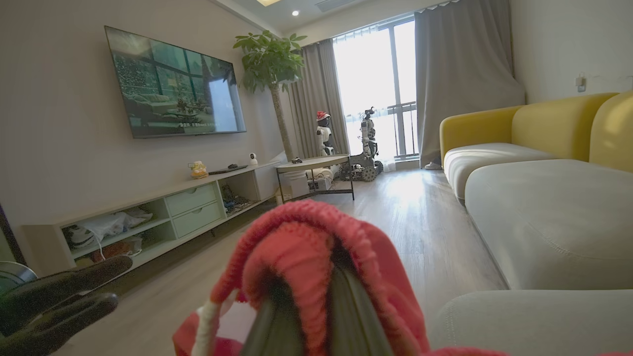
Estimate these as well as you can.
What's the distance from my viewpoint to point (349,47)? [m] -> About 3.707 meters
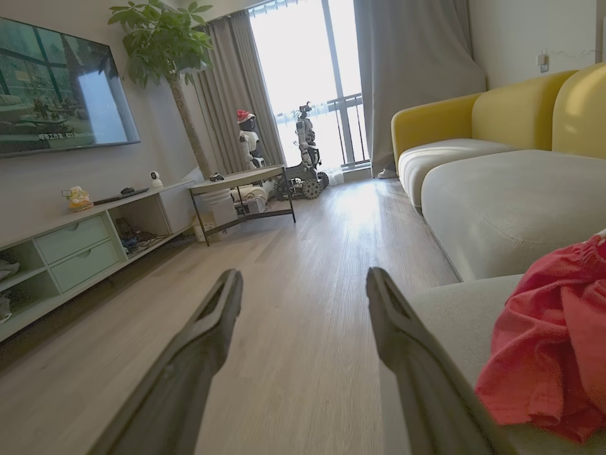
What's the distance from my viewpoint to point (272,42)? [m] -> About 3.599 meters
